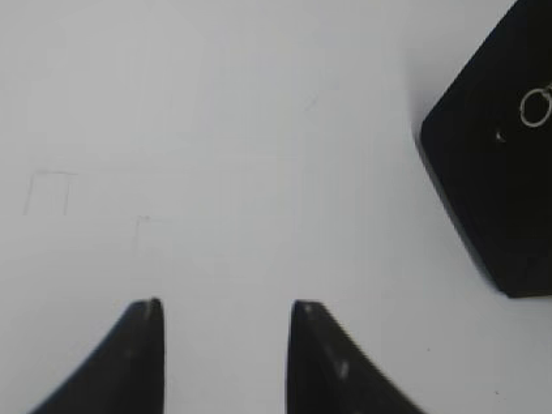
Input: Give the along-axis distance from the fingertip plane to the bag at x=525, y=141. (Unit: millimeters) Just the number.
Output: 272
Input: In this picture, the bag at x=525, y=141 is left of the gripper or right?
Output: right
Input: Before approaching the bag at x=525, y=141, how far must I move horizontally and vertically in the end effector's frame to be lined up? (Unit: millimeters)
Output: right 182, then down 44
